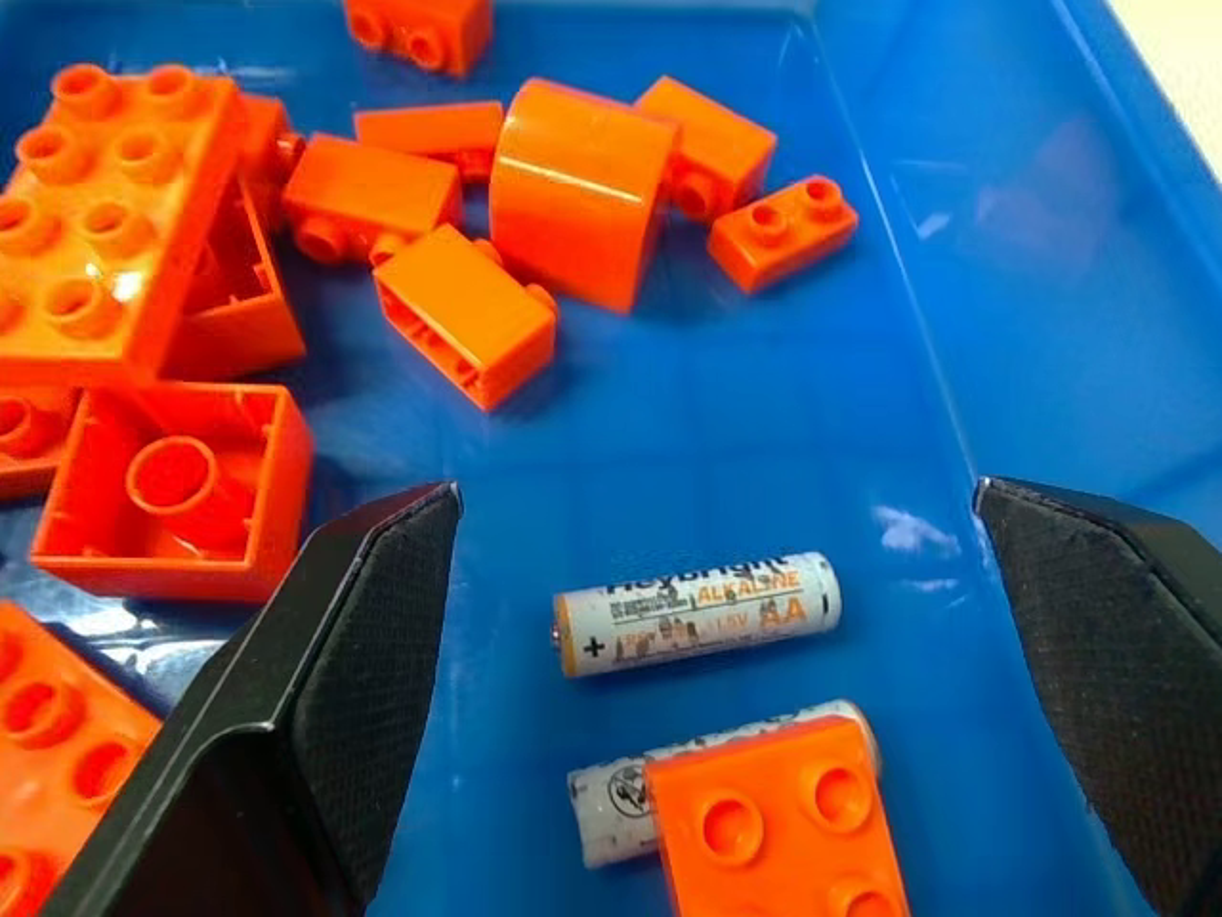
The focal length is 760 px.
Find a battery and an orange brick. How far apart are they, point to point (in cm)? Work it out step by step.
Battery: pixel (625, 625), depth ≈ 11.9 cm
Orange brick: pixel (111, 195), depth ≈ 12.1 cm
Difference in the image plane ≈ 10.8 cm
Depth difference = 12.1 - 11.9 = 0.2 cm
Straight-line distance = √(difference in the image plane² + depth difference²) = √(10.8² + 0.2²) = 10.8 cm
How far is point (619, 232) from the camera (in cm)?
14.3
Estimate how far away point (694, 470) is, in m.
0.144
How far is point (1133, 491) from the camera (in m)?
0.112
